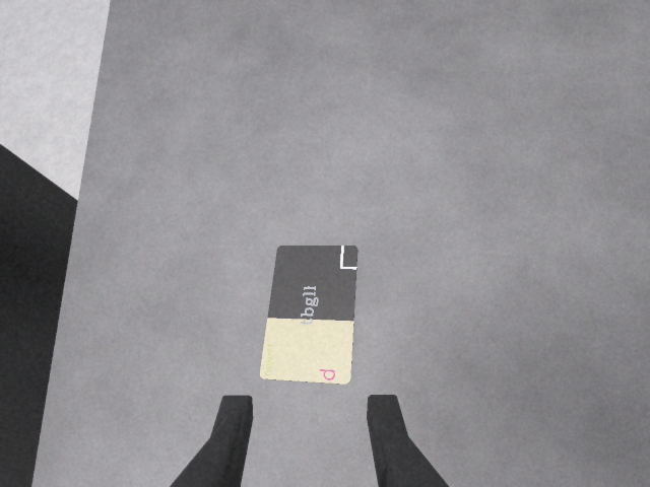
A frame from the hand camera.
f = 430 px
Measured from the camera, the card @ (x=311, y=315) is 26.2 centimeters away.
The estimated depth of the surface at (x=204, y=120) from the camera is 34.8 centimeters.
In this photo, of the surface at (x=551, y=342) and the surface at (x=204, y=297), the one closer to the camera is the surface at (x=551, y=342).
